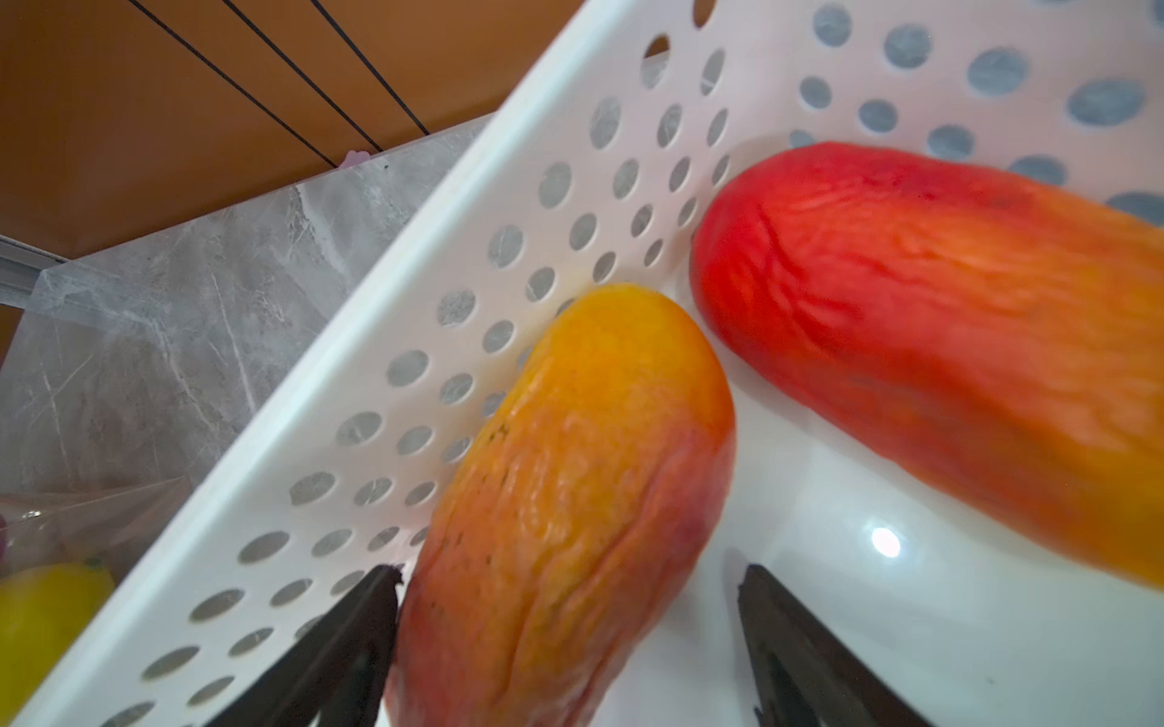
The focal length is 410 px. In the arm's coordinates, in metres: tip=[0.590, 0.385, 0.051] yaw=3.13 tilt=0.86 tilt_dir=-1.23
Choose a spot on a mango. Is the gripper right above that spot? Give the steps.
Mango: at (939, 298)
Spot straight below the gripper: (572, 587)
Gap right in the image ≈ 0.074 m
Gap up in the image ≈ 0.049 m
Image right, in the arm's axes = (cos(yaw), sin(yaw)) = (cos(3.13), sin(3.13)) = (-1.000, 0.012)
Image up, in the arm's axes = (-sin(yaw), cos(yaw)) = (-0.012, -1.000)
Move = gap right × image right + gap up × image up = 0.074 × (-1.000, 0.012) + 0.049 × (-0.012, -1.000) = (-0.075, -0.048) m
Goal = tip + move = (0.590, 0.385) + (-0.075, -0.048) = (0.515, 0.337) m
Length of the move = √((-0.075)² + (-0.048)²) = 0.089 m
Lined up (within 0.02 m)? 0.089 ≥ 0.02, so no
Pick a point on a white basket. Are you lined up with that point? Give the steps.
White basket: at (1004, 637)
Spot straight below the gripper: (572, 587)
Gap right in the image ≈ 0.090 m
Gap up in the image ≈ -0.008 m
Image right, in the arm's axes = (cos(yaw), sin(yaw)) = (cos(3.13), sin(3.13)) = (-1.000, 0.012)
Image up, in the arm's axes = (-sin(yaw), cos(yaw)) = (-0.012, -1.000)
Move = gap right × image right + gap up × image up = 0.090 × (-1.000, 0.012) + (-0.008) × (-0.012, -1.000) = (-0.090, 0.009) m
Goal = tip + move = (0.590, 0.385) + (-0.090, 0.009) = (0.500, 0.394) m
Length of the move = √((-0.090)² + 0.009²) = 0.090 m
Lined up (within 0.02 m)? 0.090 ≥ 0.02, so no
